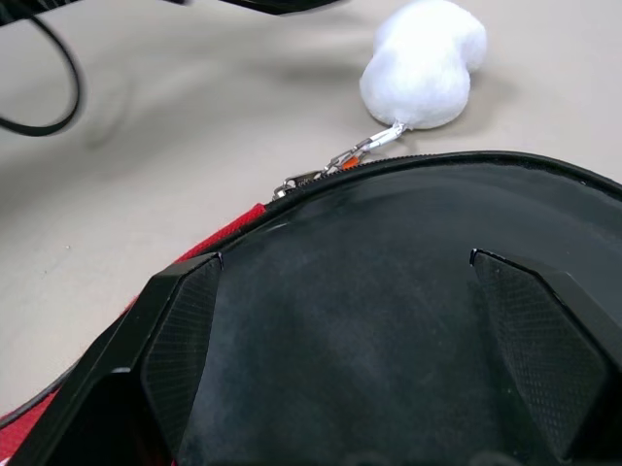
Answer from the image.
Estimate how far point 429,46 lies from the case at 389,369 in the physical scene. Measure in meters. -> 0.148 m
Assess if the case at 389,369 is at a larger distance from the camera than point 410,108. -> No
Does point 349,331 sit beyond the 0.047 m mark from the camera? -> Yes
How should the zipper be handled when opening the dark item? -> Pull it gently along the curved edge.
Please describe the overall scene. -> A dark, smooth item with a curved, zippered edge and some red fabric along its side rests on a pale surface. A soft white pompom is attached near the zipper by a small metal clasp, and part of a black cable is visible at the upper left. Two black gripper fingers extend into view from the bottom of the image.
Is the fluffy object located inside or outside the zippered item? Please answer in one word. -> Outside
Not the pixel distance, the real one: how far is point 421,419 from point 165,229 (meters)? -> 0.140 m
